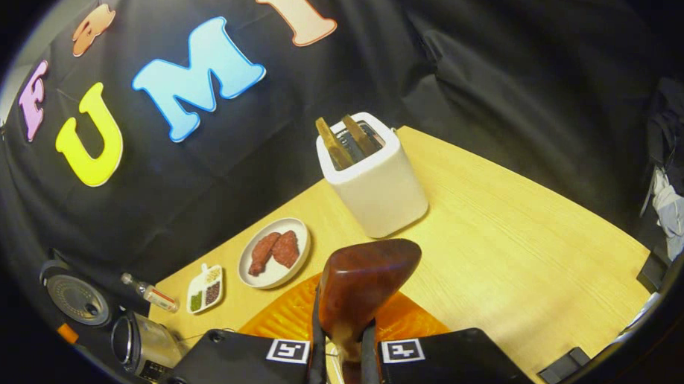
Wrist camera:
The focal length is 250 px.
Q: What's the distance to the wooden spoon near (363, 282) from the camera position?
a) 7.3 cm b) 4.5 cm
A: a) 7.3 cm
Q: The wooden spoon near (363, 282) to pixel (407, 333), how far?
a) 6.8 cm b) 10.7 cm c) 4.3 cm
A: c) 4.3 cm
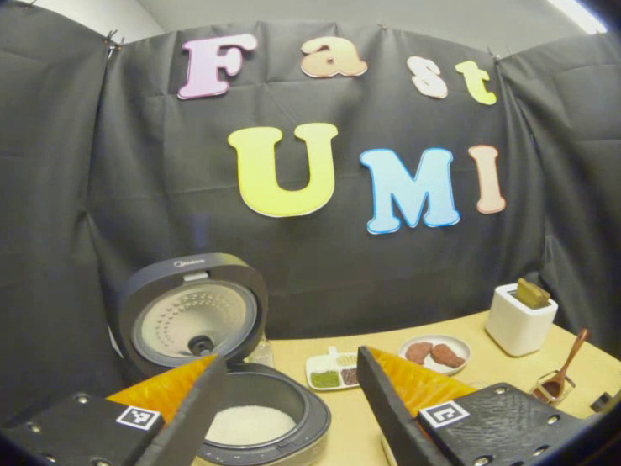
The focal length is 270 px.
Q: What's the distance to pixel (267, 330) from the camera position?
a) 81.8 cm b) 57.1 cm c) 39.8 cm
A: a) 81.8 cm
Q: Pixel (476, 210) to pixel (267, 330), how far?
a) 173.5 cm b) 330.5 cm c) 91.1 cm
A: c) 91.1 cm
